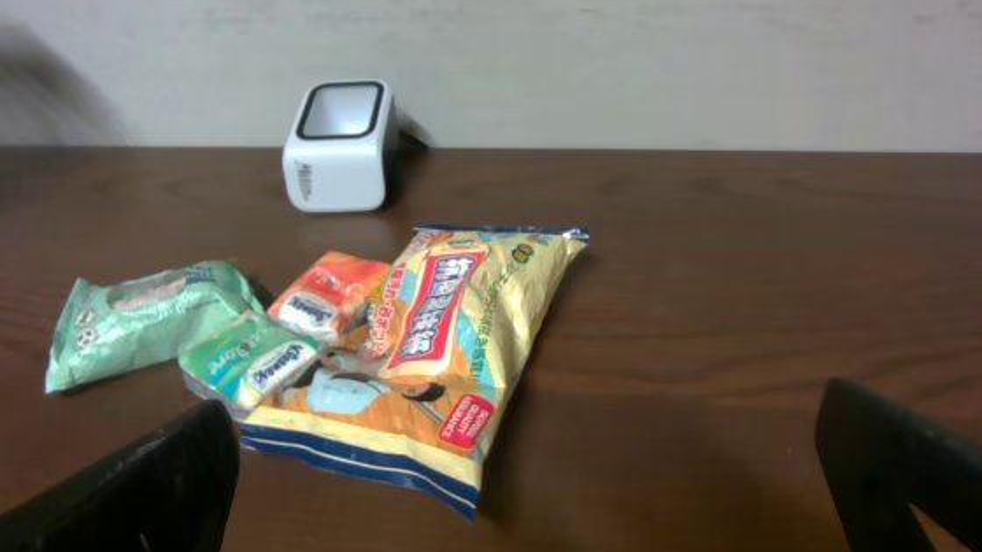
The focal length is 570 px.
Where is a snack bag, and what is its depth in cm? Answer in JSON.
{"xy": [127, 323], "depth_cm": 33.5}
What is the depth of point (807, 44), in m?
0.531
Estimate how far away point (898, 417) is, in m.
0.077
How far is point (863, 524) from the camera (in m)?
0.083
